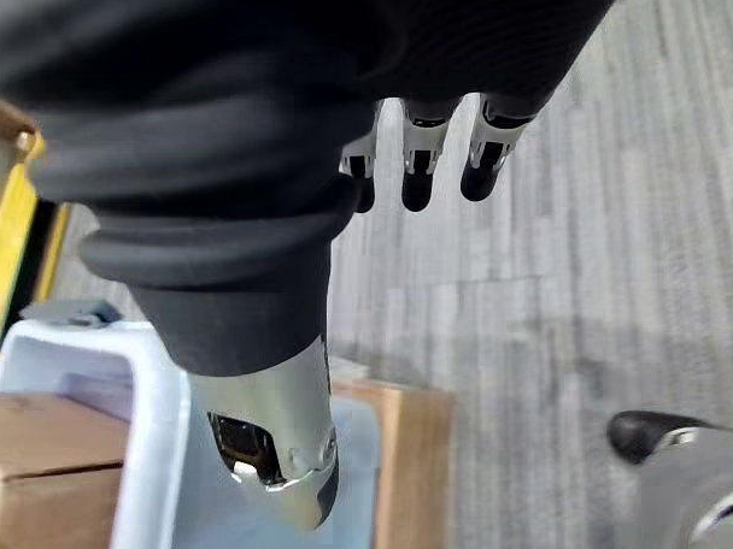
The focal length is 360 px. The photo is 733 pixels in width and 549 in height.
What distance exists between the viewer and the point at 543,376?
0.547 m

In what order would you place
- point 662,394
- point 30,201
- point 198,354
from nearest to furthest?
point 198,354, point 662,394, point 30,201

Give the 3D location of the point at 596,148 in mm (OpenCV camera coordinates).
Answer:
(362, -198, 591)

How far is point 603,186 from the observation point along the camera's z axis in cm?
57.2

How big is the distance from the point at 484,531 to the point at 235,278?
64.3 centimetres

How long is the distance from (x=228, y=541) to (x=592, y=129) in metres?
0.712

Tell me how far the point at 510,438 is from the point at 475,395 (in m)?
0.078

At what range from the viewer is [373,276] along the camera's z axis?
2.492 ft

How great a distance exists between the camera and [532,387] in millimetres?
551

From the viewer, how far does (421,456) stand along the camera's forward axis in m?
0.503

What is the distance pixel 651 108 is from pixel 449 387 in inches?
20.84

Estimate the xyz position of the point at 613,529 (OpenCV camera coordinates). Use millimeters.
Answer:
(318, 329, 462)

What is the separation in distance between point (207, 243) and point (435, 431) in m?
0.558

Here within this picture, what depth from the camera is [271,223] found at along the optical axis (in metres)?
0.061

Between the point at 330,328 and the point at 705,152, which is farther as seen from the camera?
the point at 330,328

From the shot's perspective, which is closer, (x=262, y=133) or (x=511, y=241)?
(x=262, y=133)

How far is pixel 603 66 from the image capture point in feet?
2.025

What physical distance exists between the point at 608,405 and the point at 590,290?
16.1 centimetres

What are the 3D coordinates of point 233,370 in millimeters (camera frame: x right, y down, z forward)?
(-28, 20, 75)

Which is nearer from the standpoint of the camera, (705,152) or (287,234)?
(287,234)

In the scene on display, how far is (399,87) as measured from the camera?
7.0cm

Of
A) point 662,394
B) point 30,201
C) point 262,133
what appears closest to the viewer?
point 262,133

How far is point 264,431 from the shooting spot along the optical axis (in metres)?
0.085
